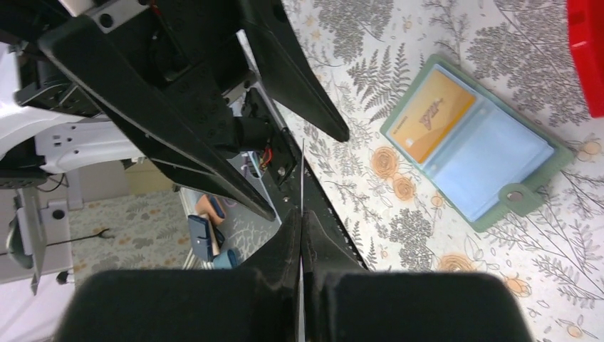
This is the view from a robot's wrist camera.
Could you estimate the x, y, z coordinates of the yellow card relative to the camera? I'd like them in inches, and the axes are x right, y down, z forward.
(5.4, -2.8, 12.4)
